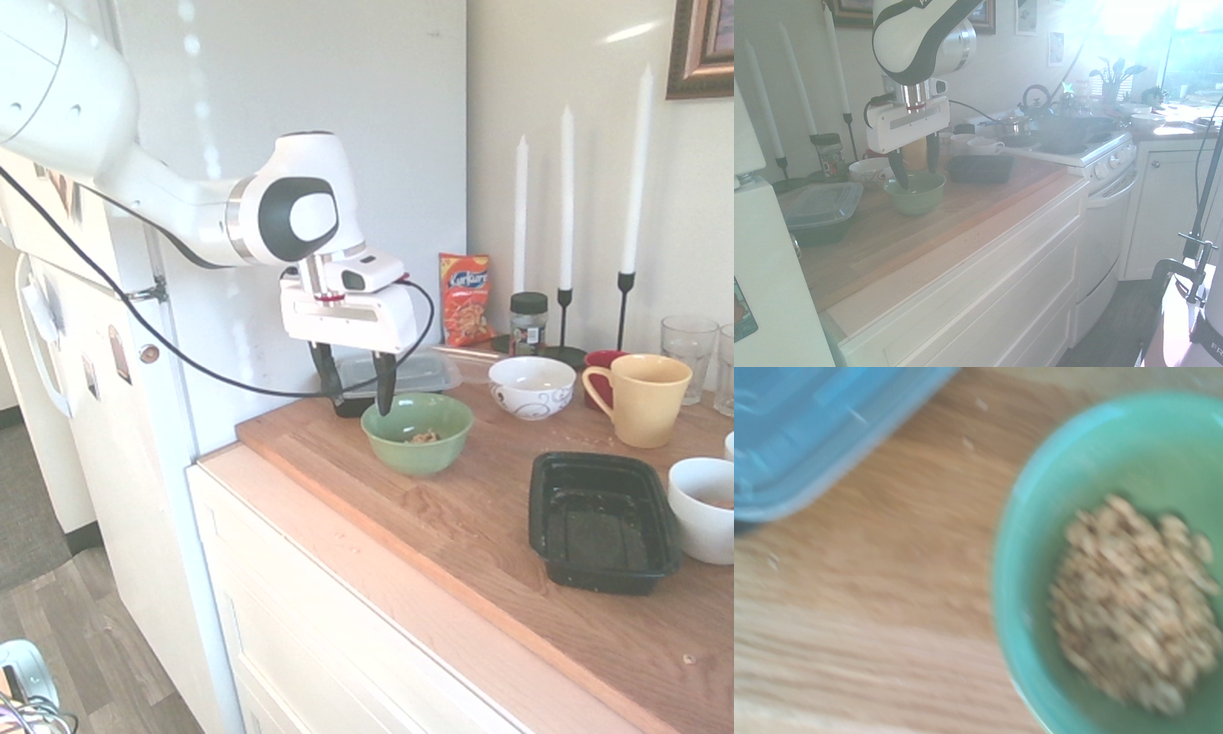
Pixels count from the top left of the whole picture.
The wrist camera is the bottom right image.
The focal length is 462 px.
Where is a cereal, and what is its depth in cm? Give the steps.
Position in the image: (1135, 630)
Opposite edges: (1114, 698), (1164, 515)
Apparent size = sqrt((1164 - 1114)**2 + (698 - 515)**2) = 190 px
True size ~ 10.2 cm
Distance = focal length * true size / apparent size = 462 * 10.2 / 190 = 24.8 cm
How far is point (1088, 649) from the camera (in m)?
0.24
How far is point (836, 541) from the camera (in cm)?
24.5
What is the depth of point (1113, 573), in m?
0.25
